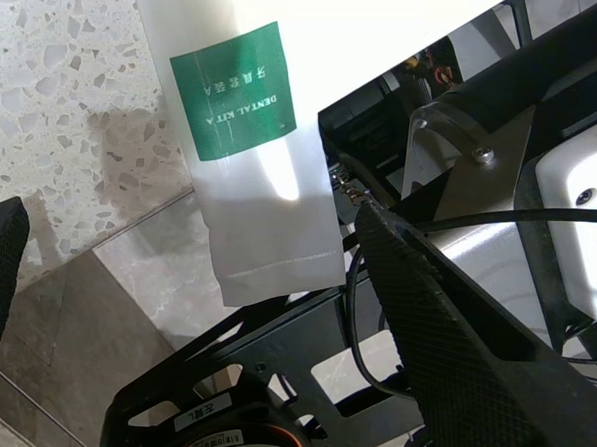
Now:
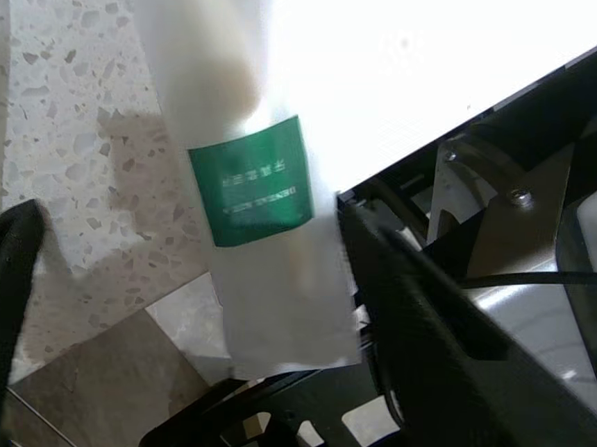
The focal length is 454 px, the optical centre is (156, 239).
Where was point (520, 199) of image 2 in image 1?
[484, 157]
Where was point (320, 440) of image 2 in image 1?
[291, 393]
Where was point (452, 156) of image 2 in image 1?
[423, 123]
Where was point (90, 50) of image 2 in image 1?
out of view
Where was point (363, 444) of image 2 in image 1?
[332, 398]
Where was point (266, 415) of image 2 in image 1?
[237, 367]
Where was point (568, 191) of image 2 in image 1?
[528, 149]
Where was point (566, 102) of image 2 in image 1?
[531, 69]
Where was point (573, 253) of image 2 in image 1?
[530, 207]
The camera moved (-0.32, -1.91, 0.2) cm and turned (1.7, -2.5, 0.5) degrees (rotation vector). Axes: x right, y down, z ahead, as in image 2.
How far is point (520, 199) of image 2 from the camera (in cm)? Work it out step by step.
In image 1: (484, 157)
Lens distortion: small
Corrected for the turn = (484, 157) rotated by (-1.7, 2.5, -0.5) degrees = (513, 165)
Shift in y = 165 − 199 = -34 px
Pixels from centre = 165 − 239 = -74 px
Depth = (focal length × move down − pixels from centre × move ahead) ÷ shift = (454 × (-1.91) − (-74) × 0.2) ÷ (-34) = (-867.14 − (-14.8)) ÷ (-34) = -852.34 ÷ (-34) = 25.1 cm
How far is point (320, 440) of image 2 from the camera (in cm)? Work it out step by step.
In image 1: (291, 393)
Lens distortion: small
Corrected for the turn = (291, 393) rotated by (-1.7, 2.5, -0.5) degrees = (316, 409)
Shift in y = 409 − 440 = -31 px
Pixels from centre = 409 − 239 = 170 px
Depth = (focal length × move down − pixels from centre × move ahead) ÷ shift = (454 × (-1.91) − 170 × 0.2) ÷ (-31) = (-867.14 − 34) ÷ (-31) = -901.14 ÷ (-31) = 29.1 cm
